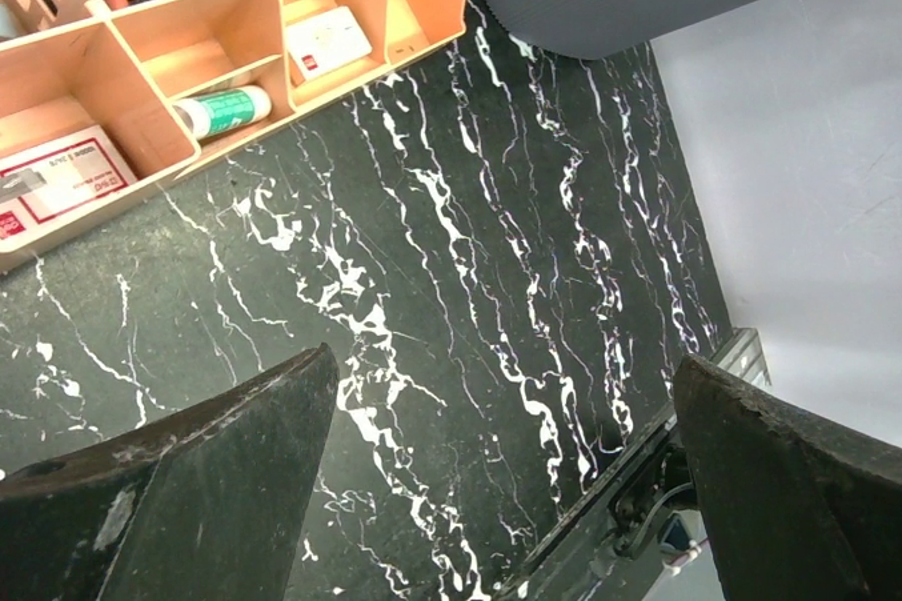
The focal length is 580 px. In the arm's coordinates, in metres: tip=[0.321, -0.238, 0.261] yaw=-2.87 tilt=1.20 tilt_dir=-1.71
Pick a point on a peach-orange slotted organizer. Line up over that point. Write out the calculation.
Peach-orange slotted organizer: pixel (97, 67)
Where the gripper would land: (194, 367)
Offset right in the image ≈ -0.067 m
Offset up in the image ≈ 0.130 m
Image right, in the arm's axes = (cos(yaw), sin(yaw)) = (cos(-2.87), sin(-2.87)) = (-0.963, -0.268)
Image up, in the arm's axes = (-sin(yaw), cos(yaw)) = (0.268, -0.963)
Move = offset right × image right + offset up × image up = -0.067 × (-0.963, -0.268) + 0.130 × (0.268, -0.963) = (0.099, -0.107) m
Goal = tip + move = (0.321, -0.238) + (0.099, -0.107) = (0.420, -0.345) m
Length of the move = √(0.099² + (-0.107)²) = 0.146 m
Lined up already (within 0.02 m)? 0.146 ≥ 0.02, so no
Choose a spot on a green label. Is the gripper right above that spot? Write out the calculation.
Green label: pixel (231, 107)
Where the gripper would land: (194, 367)
Offset right in the image ≈ -0.009 m (as if seen from straight overhead; perspective puts the point's pixel right of the landing spot)
Offset up in the image ≈ 0.131 m
Image right, in the arm's axes = (cos(yaw), sin(yaw)) = (cos(-2.87), sin(-2.87)) = (-0.963, -0.268)
Image up, in the arm's axes = (-sin(yaw), cos(yaw)) = (0.268, -0.963)
Move = offset right × image right + offset up × image up = -0.009 × (-0.963, -0.268) + 0.131 × (0.268, -0.963) = (0.044, -0.124) m
Goal = tip + move = (0.321, -0.238) + (0.044, -0.124) = (0.365, -0.362) m
Length of the move = √(0.044² + (-0.124)²) = 0.132 m
Lined up (within 0.02 m)? 0.132 ≥ 0.02, so no
